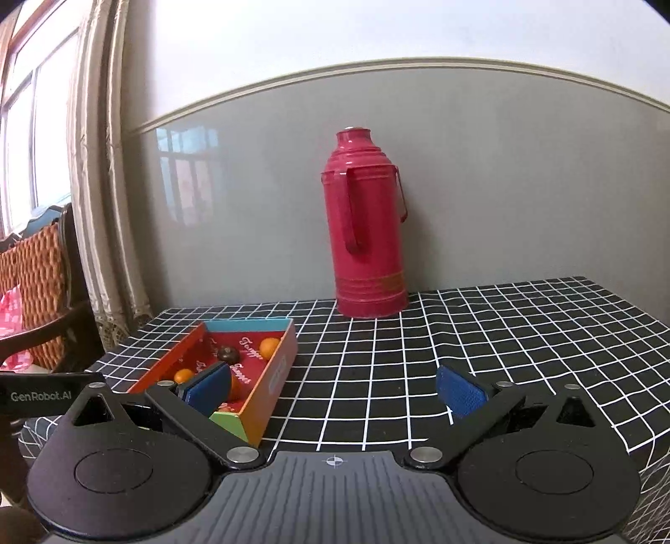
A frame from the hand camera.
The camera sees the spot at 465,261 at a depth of 68 centimeters.
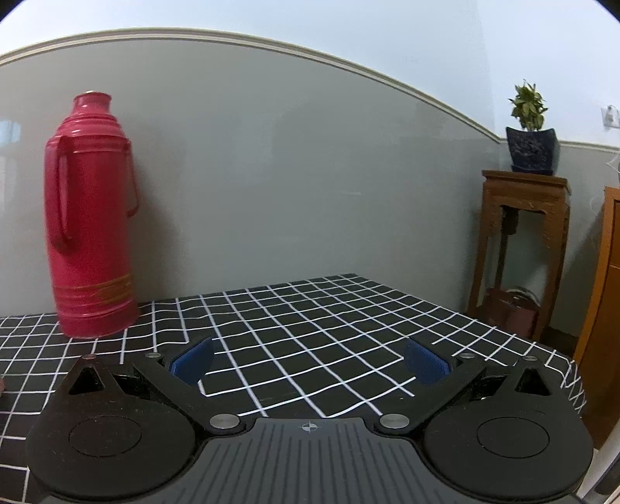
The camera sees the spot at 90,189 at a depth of 29 centimeters.
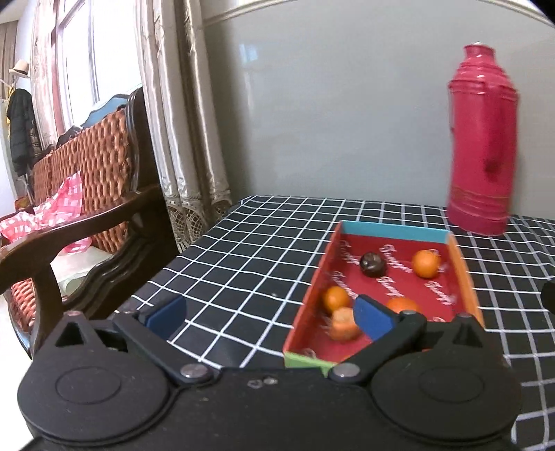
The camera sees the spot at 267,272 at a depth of 37 centimeters.
